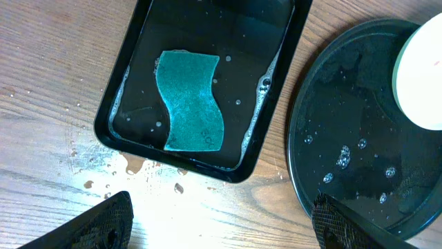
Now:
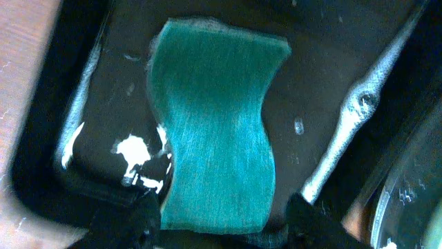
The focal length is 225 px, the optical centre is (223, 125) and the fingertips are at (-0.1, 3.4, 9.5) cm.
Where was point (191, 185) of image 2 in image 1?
[179, 127]
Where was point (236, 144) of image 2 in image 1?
[200, 106]
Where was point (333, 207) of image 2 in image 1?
[258, 138]
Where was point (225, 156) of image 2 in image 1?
[196, 114]
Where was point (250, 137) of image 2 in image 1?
[207, 102]
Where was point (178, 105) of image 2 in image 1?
[170, 87]
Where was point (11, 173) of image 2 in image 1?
[94, 125]
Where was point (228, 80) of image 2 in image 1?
[193, 74]
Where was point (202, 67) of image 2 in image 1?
[180, 69]
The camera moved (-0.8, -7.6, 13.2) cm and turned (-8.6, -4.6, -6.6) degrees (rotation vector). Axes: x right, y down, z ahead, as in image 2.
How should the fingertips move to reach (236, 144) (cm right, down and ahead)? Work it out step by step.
Match in image 1: (200, 106)
Lens distortion: small
Corrected for the turn = (200, 106) rotated by (8.6, 4.6, 6.6) degrees = (222, 70)
Disparity in y = 70 - 144 = -74 px
Pixels from centre = 70 - 125 = -55 px
Depth = (focal length * move down - pixels from centre * move ahead) / disparity = (225 * (-7.6) - (-55) * 13.2) / (-74) = (-1710 - (-726)) / (-74) = -984 / (-74) = 13.3 cm
Right of the camera = (x - centre x) * depth / focal length = (236 - 223) * 13.3 / 225 = 0.8 cm
Down from the camera = (y - centre y) * depth / focal length = (144 - 125) * 13.3 / 225 = 1.1 cm
Offset = (right, down, depth) - fingertips = (0.8, 1.1, 13.3) - (-0.1, 3.4, 9.5) = (0.9, -2.3, 3.8) cm
Is that point where the fingertips would close? no
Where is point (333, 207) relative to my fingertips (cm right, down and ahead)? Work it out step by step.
Match in image 1: (258, 138)
Lens distortion: small
Corrected for the turn = (258, 138) rotated by (8.6, 4.6, 6.6) degrees = (277, 109)
Disparity in y = 109 - 207 = -98 px
Pixels from centre = 109 - 125 = -16 px
Depth = (focal length * move down - pixels from centre * move ahead) / disparity = (225 * (-7.6) - (-16) * 13.2) / (-98) = (-1710 - (-211.2)) / (-98) = -1498.8 / (-98) = 15.3 cm
Right of the camera ≈ 7.6 cm
Down from the camera ≈ 5.7 cm
Offset = (right, down, depth) - fingertips = (7.6, 5.7, 15.3) - (-0.1, 3.4, 9.5) = (7.7, 2.3, 5.8) cm
Is that point where the fingertips would close? no
